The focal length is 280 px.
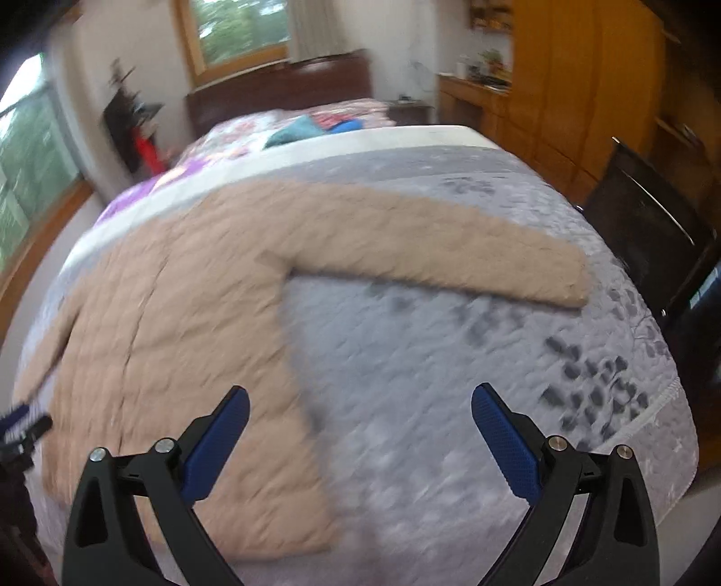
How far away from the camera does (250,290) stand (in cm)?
30.1

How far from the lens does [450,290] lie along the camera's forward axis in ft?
0.961

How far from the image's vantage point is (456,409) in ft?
0.729

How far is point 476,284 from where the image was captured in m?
0.283

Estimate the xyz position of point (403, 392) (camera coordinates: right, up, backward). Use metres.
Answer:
(0.039, -0.076, -0.237)

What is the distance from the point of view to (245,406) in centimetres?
10.5

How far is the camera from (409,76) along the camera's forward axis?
199.4 centimetres

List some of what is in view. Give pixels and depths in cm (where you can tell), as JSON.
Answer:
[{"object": "coat", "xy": [180, 325], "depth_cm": 28.2}, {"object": "black chair", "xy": [645, 226]}, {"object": "grey quilt", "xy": [428, 370], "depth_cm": 24.6}]

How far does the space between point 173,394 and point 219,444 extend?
0.709 ft

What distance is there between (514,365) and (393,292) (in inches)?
5.92

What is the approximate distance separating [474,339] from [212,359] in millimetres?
266

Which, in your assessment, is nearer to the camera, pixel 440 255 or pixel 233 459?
pixel 233 459

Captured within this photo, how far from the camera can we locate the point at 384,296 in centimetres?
29.9

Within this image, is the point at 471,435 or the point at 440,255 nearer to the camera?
the point at 471,435

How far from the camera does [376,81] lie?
78.98 inches

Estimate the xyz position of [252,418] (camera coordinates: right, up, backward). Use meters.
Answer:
(-0.093, -0.096, -0.213)

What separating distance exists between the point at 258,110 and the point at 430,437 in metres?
2.847

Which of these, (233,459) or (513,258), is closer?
(233,459)
